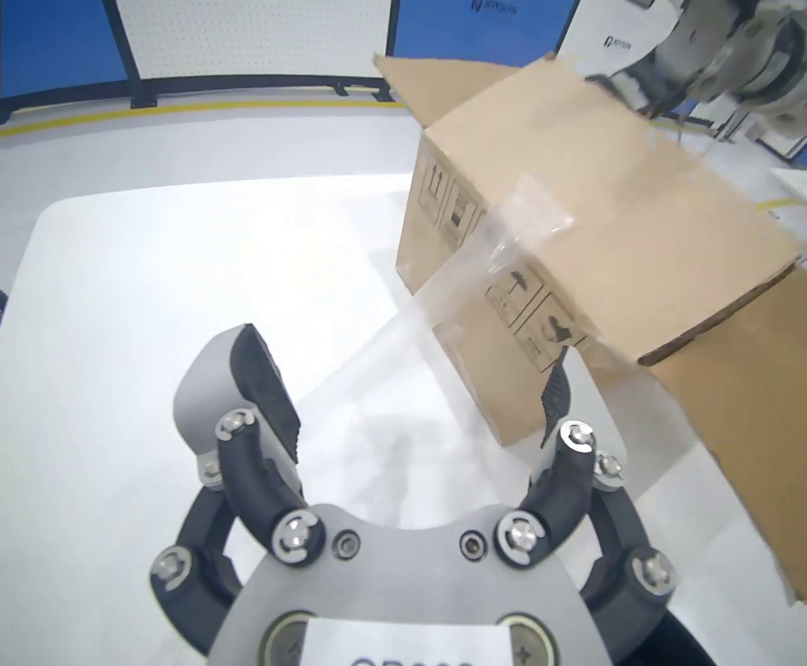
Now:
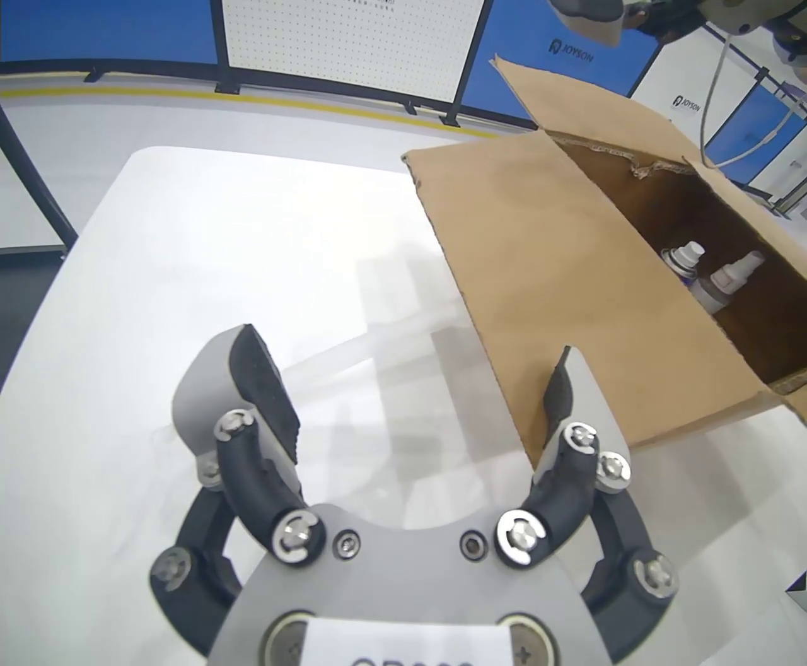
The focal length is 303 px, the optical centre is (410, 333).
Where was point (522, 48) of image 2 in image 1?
[444, 11]
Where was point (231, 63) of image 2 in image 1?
[141, 75]
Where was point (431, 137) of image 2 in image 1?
[367, 117]
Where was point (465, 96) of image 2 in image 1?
hidden
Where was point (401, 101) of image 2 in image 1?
[329, 84]
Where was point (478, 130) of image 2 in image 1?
hidden
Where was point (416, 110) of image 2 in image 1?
[346, 90]
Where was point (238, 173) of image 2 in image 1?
[149, 212]
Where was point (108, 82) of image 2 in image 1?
[17, 120]
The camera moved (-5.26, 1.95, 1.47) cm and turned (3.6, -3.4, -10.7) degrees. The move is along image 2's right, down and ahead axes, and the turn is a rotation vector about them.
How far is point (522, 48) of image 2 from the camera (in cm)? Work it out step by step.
Match in image 1: (444, 11)
Lens distortion: too large to triangulate
Depth by eye ≈ 192.2 cm
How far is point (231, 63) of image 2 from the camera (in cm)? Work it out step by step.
Match in image 1: (141, 75)
Lens distortion: too large to triangulate
Depth by eye ≈ 163.5 cm
